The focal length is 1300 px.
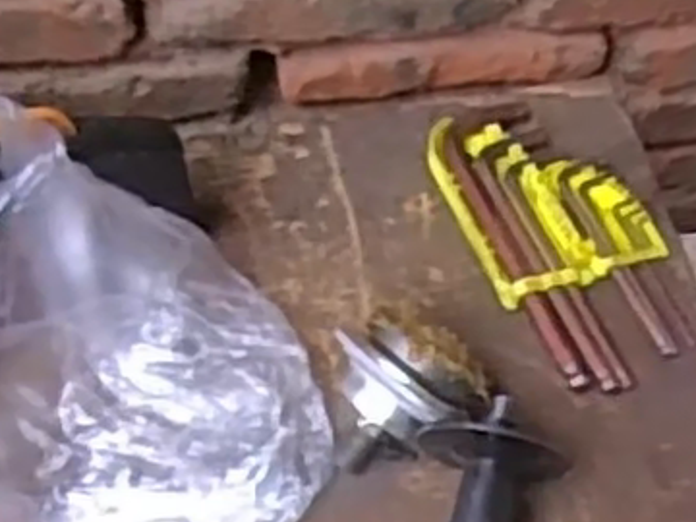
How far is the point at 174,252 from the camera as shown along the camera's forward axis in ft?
1.98

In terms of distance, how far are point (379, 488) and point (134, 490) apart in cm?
11.2

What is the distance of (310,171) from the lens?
69.8 centimetres

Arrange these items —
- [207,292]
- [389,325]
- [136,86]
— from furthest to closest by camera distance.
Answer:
[136,86] → [207,292] → [389,325]

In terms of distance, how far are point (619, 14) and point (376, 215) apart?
29.5cm

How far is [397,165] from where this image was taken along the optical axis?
69.8cm

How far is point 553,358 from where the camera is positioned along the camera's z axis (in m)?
0.62

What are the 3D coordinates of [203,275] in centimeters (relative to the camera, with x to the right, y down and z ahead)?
(-7.0, 0.7, 63.2)

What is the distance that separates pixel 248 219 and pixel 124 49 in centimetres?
21.4

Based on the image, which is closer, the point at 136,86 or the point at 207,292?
the point at 207,292

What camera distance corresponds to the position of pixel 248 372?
1.944 ft

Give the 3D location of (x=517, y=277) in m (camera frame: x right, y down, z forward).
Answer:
(0.083, 0.008, 0.641)

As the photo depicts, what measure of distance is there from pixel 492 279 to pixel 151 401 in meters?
0.18

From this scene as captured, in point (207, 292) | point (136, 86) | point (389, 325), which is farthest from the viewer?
point (136, 86)

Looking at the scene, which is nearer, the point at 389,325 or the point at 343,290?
the point at 389,325

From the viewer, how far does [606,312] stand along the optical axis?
0.64 m

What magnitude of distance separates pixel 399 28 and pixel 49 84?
23.1cm

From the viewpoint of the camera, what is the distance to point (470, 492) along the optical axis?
0.55 metres

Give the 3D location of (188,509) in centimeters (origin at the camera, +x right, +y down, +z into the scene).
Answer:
(-7.1, 11.1, 57.3)

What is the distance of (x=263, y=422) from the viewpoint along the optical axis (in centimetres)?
59.0

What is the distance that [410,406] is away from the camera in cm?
55.6

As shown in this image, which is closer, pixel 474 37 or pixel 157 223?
pixel 157 223

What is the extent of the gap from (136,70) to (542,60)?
0.900 ft
